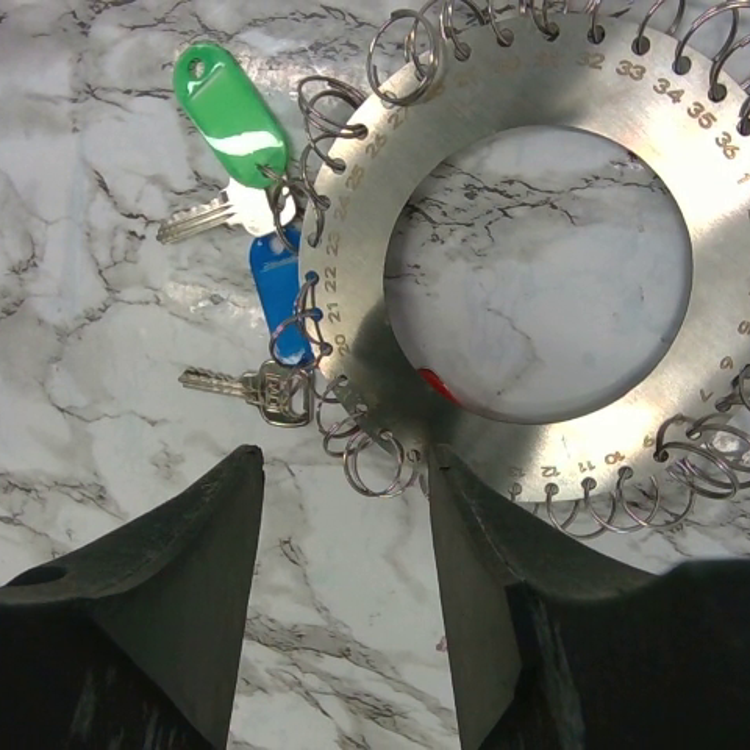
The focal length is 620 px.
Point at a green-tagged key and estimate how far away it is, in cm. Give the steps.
Location: (224, 102)
Edge pixels: (186, 50), (267, 168)
Span in the image = sqrt((267 - 186)^2 + (168 - 50)^2) = 143 px
Real span ≈ 4.5 cm
Depth = focal length * real span / span in the image = 620 * 4.5 / 143 = 19.5 cm
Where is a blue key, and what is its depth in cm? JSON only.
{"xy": [272, 261], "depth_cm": 20.5}
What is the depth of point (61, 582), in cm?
7.0
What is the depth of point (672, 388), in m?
0.180
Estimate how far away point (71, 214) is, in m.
0.224
